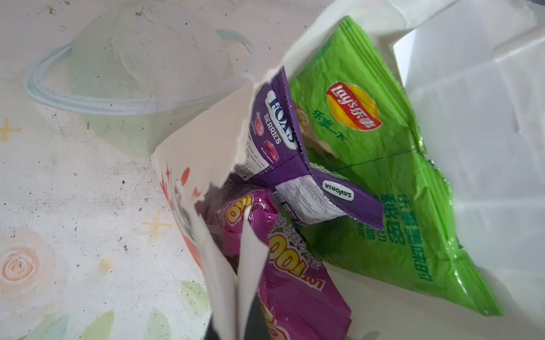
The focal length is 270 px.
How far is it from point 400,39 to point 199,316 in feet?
1.04

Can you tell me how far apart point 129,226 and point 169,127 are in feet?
0.38

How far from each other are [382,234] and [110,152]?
280mm

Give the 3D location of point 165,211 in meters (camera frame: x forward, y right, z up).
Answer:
(0.304, -0.127, -0.045)

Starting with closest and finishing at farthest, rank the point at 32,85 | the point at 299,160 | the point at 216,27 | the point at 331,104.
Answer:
the point at 299,160, the point at 331,104, the point at 32,85, the point at 216,27

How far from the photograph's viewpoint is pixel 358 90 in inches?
6.01

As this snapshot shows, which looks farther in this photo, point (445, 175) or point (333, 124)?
point (333, 124)

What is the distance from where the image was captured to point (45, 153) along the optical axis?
0.26m

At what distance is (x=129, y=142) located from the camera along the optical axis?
11.54 inches

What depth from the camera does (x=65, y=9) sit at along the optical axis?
274mm

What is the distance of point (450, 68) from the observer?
13.0cm

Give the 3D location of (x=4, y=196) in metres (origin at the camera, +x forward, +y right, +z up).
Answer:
(0.243, -0.277, -0.027)

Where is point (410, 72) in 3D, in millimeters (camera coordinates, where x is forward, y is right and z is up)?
(146, 71, 48)

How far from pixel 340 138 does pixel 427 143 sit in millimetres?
47

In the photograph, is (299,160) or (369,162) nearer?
(299,160)

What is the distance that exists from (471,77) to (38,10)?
0.41 metres

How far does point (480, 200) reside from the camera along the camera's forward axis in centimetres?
14.9

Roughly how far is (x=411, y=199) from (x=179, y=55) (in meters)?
0.30

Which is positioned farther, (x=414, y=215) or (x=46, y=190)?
(x=46, y=190)

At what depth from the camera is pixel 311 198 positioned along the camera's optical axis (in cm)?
16.8

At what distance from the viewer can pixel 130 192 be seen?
0.29m

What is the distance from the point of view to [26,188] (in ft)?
0.82

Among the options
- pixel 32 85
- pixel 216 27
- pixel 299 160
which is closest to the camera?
pixel 299 160
